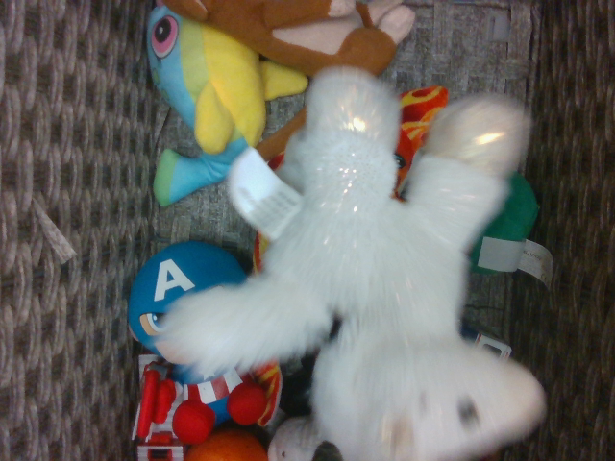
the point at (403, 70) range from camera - 28 cm.
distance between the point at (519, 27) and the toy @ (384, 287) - 18 cm.
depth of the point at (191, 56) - 23 cm.
